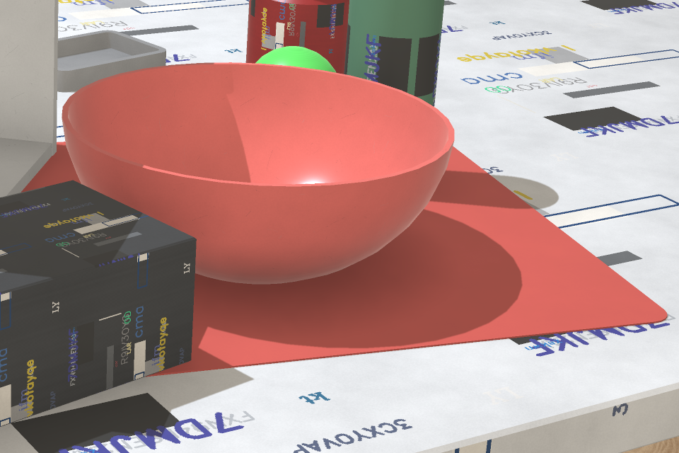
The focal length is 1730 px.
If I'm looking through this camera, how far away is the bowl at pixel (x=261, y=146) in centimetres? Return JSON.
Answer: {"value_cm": 96.1}
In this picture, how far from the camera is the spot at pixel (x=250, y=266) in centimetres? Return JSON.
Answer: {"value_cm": 81.8}
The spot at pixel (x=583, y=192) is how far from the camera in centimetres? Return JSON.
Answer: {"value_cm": 102.1}
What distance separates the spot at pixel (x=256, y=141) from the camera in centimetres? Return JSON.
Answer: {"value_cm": 96.1}
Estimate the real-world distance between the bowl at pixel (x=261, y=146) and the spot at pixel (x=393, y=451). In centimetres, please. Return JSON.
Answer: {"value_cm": 29.3}
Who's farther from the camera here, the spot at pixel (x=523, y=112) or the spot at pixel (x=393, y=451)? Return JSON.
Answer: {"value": "spot at pixel (x=523, y=112)"}
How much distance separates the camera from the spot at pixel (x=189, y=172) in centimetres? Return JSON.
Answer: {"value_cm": 94.4}
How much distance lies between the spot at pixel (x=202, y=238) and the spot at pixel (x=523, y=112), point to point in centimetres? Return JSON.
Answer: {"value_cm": 41.2}
